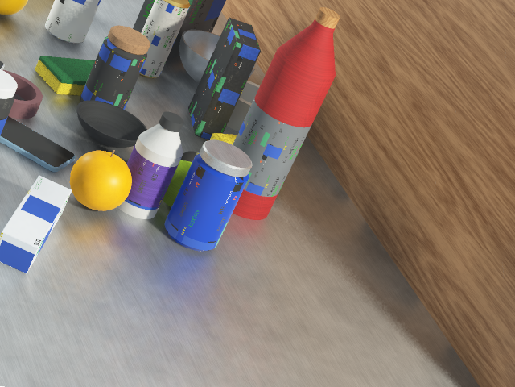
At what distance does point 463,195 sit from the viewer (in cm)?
238.7

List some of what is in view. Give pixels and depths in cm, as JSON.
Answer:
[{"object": "sponge", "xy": [64, 73], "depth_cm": 253.0}, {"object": "box", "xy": [32, 223], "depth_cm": 207.5}]

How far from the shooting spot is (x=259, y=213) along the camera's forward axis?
2429mm

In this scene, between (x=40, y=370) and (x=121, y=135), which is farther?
(x=121, y=135)

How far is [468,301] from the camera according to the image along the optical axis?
2.333 meters

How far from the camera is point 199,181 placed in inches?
87.98

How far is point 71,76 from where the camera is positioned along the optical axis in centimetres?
253.2

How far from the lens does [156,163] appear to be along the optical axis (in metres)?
2.253

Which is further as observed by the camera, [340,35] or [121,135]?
[340,35]

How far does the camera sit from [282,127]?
93.01 inches

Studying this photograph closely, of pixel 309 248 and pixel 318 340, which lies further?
pixel 309 248

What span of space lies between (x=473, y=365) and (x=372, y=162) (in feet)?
1.392

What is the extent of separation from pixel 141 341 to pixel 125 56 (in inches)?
22.74

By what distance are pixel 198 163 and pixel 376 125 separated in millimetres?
458

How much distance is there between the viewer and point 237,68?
100.53 inches

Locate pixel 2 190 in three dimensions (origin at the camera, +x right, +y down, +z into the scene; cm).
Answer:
(-32.4, -0.4, 219.9)

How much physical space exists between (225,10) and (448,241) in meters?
0.874

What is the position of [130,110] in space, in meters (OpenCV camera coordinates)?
(-0.189, -0.124, 2.581)
